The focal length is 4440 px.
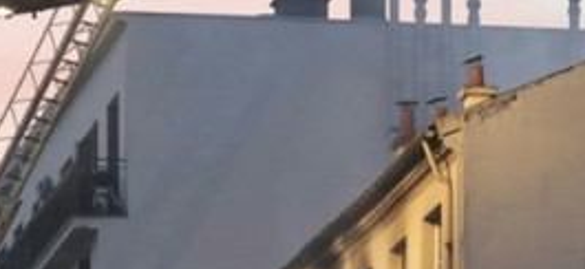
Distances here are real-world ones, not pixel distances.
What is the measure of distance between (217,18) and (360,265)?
13.2 m

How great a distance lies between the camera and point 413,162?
180 feet

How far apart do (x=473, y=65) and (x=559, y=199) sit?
472 cm

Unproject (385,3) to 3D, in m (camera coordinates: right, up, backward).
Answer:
(1.60, 2.27, -76.66)

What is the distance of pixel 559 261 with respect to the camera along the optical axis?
174 feet

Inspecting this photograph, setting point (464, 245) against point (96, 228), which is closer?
point (464, 245)

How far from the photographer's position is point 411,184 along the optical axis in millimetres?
55454

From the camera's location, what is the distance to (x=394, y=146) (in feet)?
219

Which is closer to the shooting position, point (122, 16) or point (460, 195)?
point (460, 195)

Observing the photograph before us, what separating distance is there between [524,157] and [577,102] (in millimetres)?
922

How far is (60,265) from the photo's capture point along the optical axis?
7614 cm

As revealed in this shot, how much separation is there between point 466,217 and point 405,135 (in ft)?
33.1

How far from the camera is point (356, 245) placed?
59820 millimetres

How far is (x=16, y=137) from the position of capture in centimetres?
7176

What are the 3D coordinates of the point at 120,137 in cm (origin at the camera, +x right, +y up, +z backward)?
(-282, -5, -7284)

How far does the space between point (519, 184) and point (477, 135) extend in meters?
0.79

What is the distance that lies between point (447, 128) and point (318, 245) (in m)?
8.61

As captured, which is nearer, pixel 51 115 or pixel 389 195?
pixel 389 195

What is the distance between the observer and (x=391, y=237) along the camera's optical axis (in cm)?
5746

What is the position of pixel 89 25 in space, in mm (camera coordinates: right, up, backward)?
(-3267, 1759, -71467)

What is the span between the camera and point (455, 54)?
7339cm
